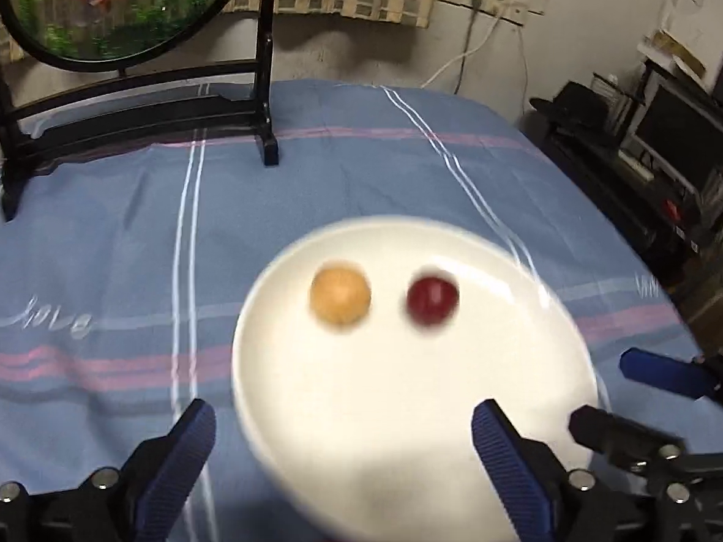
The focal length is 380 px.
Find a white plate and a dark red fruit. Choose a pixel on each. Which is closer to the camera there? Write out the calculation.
White plate: at (357, 419), depth ≈ 22.5 cm
Dark red fruit: at (432, 297), depth ≈ 25.4 cm
Comparison: 22.5 < 25.4
Answer: white plate
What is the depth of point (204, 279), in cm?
28.2
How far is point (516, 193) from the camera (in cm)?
41.3
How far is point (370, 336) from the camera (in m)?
0.26
